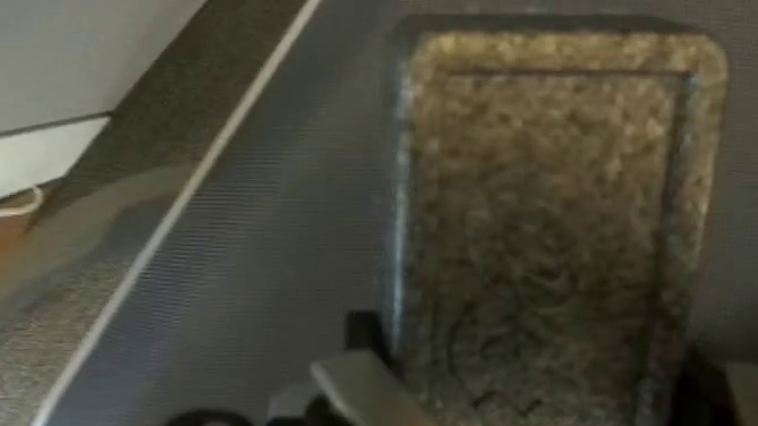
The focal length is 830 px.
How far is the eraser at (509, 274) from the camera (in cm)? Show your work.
Actual size ≈ 4.8 cm
Opposite edges: (393, 264), (688, 290)
Apparent size = √((688 − 393)² + (290 − 264)²) = 296 px
Distance from the camera = focal length × actual size ÷ apparent size = 830 × 4.8 ÷ 296 = 13.5 cm
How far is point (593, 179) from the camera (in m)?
0.128
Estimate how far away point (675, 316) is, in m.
0.137
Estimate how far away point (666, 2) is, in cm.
28.8
